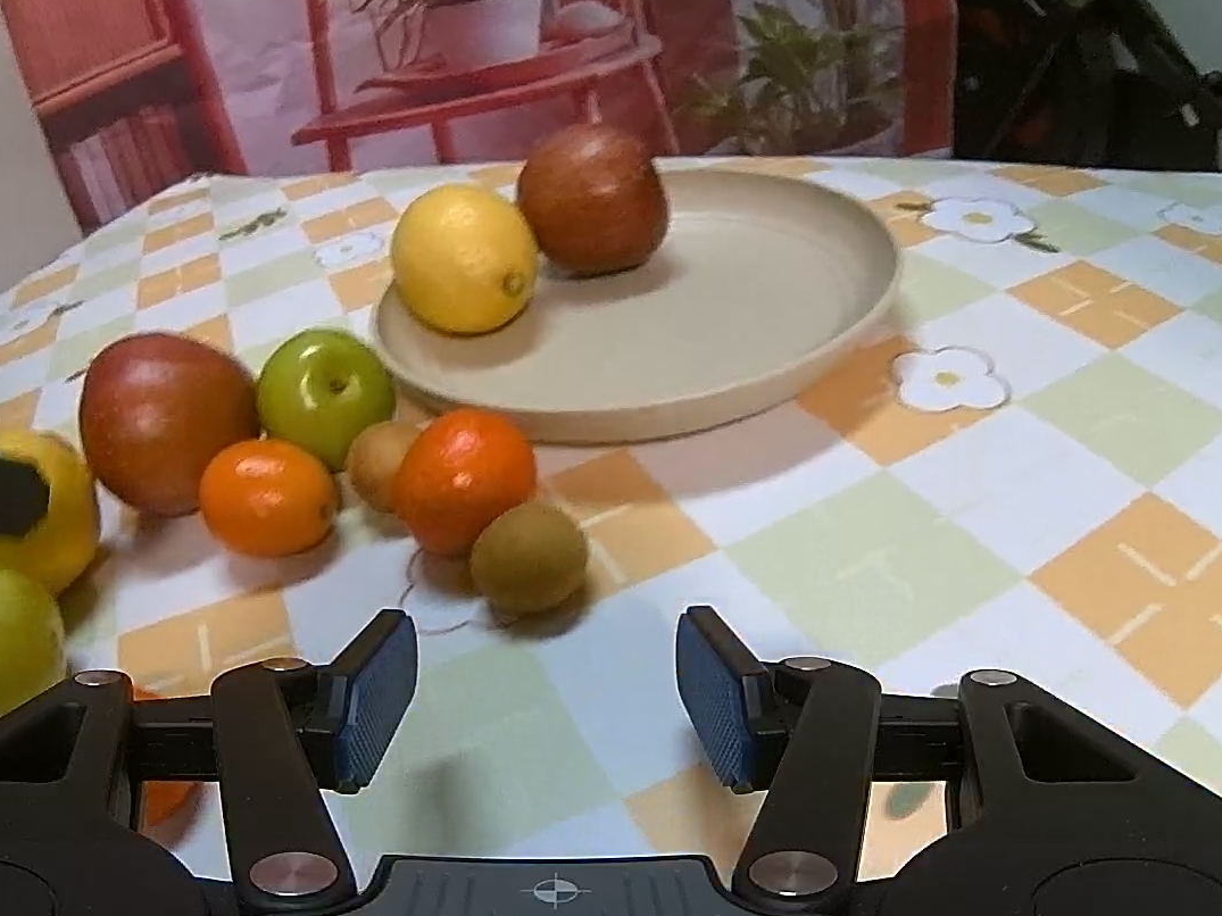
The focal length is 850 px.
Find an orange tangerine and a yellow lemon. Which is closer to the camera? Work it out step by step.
Orange tangerine: at (267, 497), depth ≈ 23.1 cm
Yellow lemon: at (463, 258), depth ≈ 29.9 cm
Depths: 23.1 < 29.9
Closer to the camera: orange tangerine
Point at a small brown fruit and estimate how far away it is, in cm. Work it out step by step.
Location: (383, 466)
Endpoints: (366, 504), (392, 421)
Apparent size = √((392 − 366)² + (504 − 421)²) = 87 px
Physical size ≈ 2.6 cm
Distance = focal length × physical size ÷ apparent size = 850 × 2.6 ÷ 87 = 25.4 cm
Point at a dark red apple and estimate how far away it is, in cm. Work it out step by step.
Location: (593, 199)
Endpoints: (558, 132), (630, 270)
Apparent size = √((630 − 558)² + (270 − 132)²) = 156 px
Physical size ≈ 6.3 cm
Distance = focal length × physical size ÷ apparent size = 850 × 6.3 ÷ 156 = 34.3 cm
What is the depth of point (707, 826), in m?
0.15
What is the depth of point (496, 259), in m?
0.30
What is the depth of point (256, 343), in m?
0.37
